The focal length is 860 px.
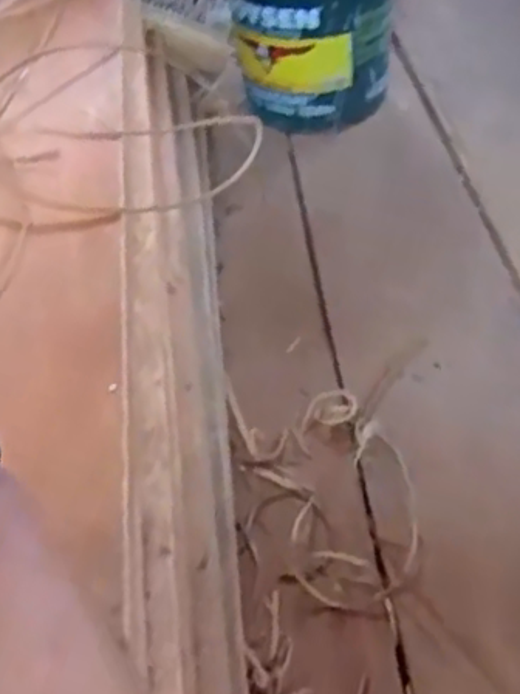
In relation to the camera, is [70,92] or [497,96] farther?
[497,96]

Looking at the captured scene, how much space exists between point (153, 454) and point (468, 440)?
0.433 meters

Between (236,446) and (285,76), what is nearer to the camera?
(236,446)

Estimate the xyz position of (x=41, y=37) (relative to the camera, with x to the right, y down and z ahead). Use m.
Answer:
(-0.291, -0.408, 1.099)

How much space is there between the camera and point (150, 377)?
0.767m

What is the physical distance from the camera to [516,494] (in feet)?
3.150

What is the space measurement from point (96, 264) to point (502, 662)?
0.533 meters

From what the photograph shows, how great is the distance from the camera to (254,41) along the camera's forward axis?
139.2cm

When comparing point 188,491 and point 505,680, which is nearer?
point 188,491

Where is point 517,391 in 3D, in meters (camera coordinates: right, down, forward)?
(0.310, 0.051, 1.049)

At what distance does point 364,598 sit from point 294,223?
67.4cm

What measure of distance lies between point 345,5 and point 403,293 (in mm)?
488

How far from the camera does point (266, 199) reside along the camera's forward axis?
4.647ft

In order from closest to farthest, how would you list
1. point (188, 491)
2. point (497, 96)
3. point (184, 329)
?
1. point (188, 491)
2. point (184, 329)
3. point (497, 96)

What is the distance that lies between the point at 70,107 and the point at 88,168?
15.9cm

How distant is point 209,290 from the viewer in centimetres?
108.2

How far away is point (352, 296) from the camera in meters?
1.186

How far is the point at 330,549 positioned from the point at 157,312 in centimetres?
30.8

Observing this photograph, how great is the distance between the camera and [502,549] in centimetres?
93.1

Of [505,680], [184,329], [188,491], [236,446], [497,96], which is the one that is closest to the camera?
[188,491]

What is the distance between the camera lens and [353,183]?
1381 mm

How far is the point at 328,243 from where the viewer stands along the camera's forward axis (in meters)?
1.268

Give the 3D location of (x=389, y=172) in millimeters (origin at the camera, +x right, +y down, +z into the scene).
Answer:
(215, -289, 1404)
